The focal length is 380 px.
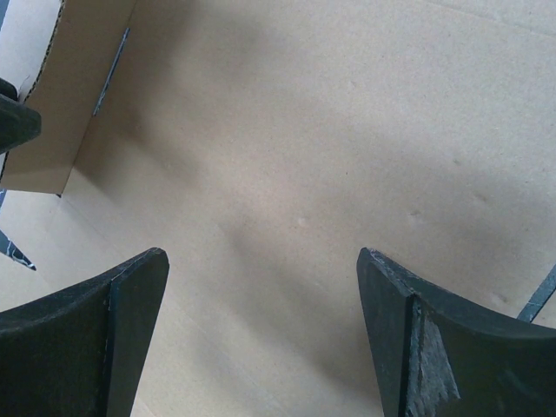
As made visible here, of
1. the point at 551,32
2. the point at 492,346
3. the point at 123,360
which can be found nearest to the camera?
the point at 492,346

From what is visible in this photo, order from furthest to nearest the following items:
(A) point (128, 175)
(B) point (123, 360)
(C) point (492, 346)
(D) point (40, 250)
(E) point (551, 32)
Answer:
(D) point (40, 250) > (A) point (128, 175) > (E) point (551, 32) > (B) point (123, 360) > (C) point (492, 346)

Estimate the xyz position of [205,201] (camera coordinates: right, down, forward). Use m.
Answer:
(-0.037, -0.003, 0.195)

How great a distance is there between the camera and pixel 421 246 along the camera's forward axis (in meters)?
0.143

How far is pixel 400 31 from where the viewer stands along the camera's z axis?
0.151 m

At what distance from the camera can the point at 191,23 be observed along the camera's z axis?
207 mm

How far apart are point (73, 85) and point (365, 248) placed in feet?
0.650

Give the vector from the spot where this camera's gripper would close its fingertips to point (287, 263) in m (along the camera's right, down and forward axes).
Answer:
(0.011, 0.006, 0.021)

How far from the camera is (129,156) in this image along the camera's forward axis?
0.225m

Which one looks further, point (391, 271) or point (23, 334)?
point (391, 271)

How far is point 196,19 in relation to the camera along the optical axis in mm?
205

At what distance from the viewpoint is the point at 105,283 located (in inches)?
4.06

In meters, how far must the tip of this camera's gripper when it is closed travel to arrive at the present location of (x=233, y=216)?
0.042

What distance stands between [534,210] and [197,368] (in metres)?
0.165

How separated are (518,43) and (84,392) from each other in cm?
16.9

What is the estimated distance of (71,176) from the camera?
252mm

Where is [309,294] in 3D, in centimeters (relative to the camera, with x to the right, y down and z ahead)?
(1.4, 3.8, 16.4)

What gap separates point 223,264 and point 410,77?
0.389ft

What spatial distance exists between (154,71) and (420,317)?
19.9cm

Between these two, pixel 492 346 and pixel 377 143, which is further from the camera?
pixel 377 143

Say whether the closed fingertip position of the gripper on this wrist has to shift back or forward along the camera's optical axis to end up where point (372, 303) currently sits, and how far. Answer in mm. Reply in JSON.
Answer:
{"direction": "back", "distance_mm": 22}

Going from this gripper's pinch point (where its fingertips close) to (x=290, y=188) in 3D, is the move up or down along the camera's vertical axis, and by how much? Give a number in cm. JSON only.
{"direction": "up", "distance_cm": 2.8}

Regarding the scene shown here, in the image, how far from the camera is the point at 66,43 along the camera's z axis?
0.213 m

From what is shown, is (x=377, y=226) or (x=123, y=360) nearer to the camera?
(x=123, y=360)

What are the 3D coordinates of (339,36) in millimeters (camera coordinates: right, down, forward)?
(27, -75, 164)

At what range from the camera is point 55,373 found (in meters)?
0.074

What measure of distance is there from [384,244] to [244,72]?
10.8cm
